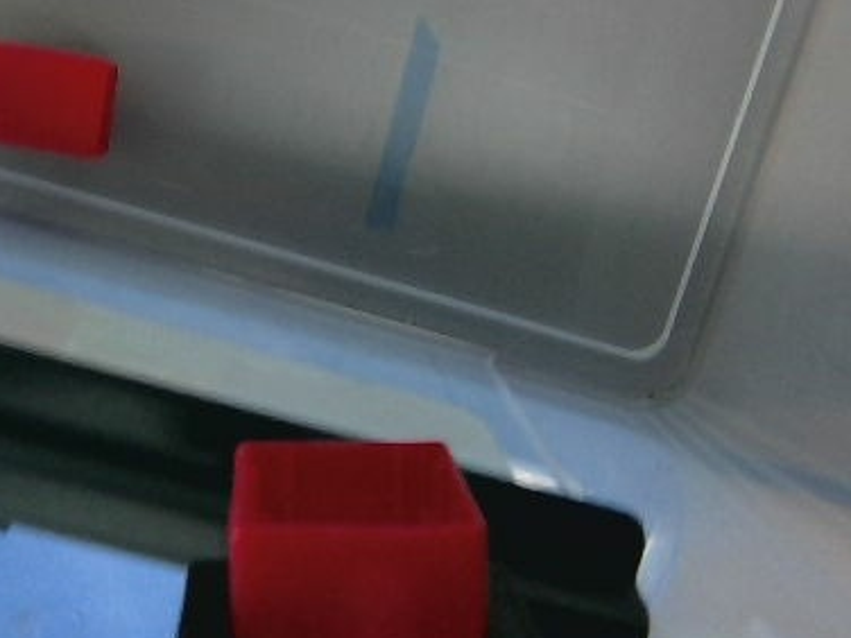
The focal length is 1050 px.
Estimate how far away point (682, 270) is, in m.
0.372
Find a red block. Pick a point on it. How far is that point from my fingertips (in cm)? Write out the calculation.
Where the fingertips would meet: pixel (358, 615), depth ≈ 16.0 cm
Red block: pixel (28, 98), depth ≈ 32.0 cm
Ahead = object depth - fingertip depth = 32.0 - 16.0 = 16.0 cm
Right of the fingertips ≈ -8.9 cm
Down from the fingertips ≈ -10.0 cm
Straight-line distance = sqrt(ahead^2 + right^2 + down^2) = sqrt(16.0^2 + (-8.9)^2 + (-10.0)^2) = 20.9 cm
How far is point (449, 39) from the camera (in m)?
0.358
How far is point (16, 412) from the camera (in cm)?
19.9
